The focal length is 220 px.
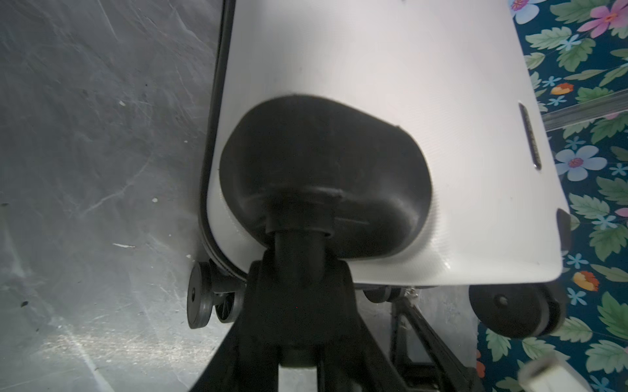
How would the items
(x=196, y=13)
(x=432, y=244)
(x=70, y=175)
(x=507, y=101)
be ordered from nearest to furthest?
(x=432, y=244)
(x=507, y=101)
(x=70, y=175)
(x=196, y=13)

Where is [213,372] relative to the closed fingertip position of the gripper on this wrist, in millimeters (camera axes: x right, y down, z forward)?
(-23, -7, -35)

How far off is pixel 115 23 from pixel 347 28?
30.6cm

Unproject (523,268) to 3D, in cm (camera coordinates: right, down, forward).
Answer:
(12.3, 3.6, 12.0)

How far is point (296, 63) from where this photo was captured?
75 millimetres

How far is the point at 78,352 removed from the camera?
0.667ft

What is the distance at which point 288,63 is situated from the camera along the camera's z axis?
75 millimetres

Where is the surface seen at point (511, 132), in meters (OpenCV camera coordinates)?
(0.131, -0.039, 0.136)

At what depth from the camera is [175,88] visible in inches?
10.52

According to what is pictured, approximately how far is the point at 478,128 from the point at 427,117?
0.145 ft

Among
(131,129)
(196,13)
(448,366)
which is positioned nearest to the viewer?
(448,366)

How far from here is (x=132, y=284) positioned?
22.8cm

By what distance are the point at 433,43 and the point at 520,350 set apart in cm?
73.7

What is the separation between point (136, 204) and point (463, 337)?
0.71 metres

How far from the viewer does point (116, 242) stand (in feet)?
0.74

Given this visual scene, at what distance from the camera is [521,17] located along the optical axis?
44.1cm

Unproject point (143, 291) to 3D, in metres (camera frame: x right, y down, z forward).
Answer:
(-0.169, 0.093, 0.232)

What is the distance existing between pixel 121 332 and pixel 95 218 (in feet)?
0.36

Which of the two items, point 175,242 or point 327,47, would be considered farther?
point 175,242

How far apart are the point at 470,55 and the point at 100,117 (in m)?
0.33

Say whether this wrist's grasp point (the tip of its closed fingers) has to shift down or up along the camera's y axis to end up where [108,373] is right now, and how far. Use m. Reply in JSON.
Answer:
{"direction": "down", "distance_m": 0.109}

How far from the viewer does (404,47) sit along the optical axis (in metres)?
0.09

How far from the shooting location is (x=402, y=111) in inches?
3.39

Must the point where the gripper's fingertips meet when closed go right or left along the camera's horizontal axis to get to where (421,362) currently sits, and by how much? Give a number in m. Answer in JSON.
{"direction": "right", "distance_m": 0.041}

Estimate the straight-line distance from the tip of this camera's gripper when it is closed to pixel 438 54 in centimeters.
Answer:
13.6

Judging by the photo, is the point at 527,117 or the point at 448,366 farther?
the point at 527,117

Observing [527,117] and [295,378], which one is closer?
[527,117]
